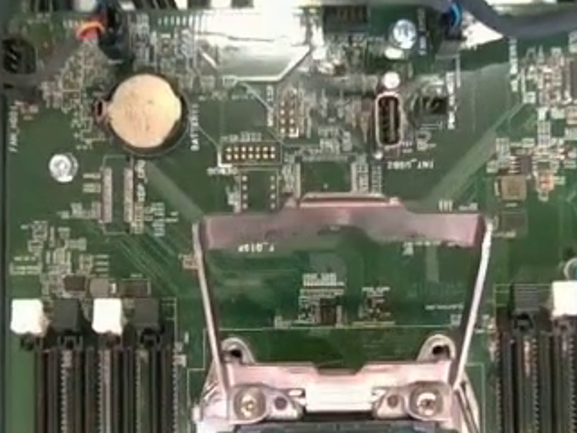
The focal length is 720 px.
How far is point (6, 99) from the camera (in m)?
0.20
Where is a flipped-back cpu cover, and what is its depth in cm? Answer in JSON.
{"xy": [338, 216], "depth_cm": 19.4}
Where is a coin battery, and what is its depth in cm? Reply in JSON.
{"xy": [144, 108], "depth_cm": 19.1}
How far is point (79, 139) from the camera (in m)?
0.20
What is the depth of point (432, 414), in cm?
18.6
